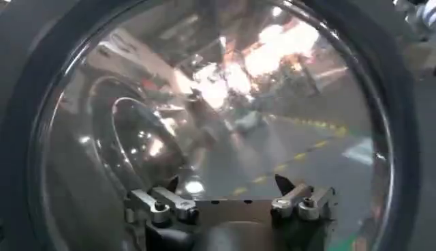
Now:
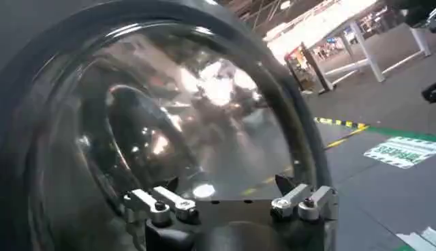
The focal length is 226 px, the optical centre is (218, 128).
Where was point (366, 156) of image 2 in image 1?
[345, 155]
